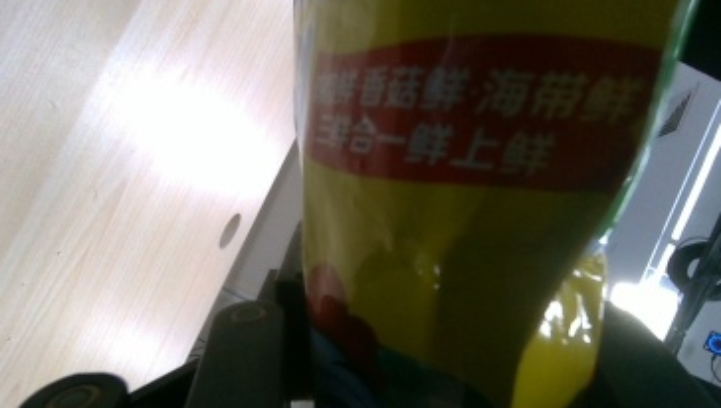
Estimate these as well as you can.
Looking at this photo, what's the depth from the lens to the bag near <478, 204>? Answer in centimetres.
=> 5.5cm or so.
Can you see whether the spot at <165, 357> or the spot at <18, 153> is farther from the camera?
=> Looks like the spot at <165, 357>.
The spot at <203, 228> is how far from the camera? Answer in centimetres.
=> Roughly 44.5cm.
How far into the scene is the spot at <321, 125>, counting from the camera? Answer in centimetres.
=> That's 6.5cm.
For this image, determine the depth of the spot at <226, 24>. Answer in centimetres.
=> The depth is 32.1cm.
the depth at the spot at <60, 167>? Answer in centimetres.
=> Close to 22.3cm.
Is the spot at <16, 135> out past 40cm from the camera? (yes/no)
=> No
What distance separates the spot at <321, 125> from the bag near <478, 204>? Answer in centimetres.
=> About 2.6cm, straight-line.
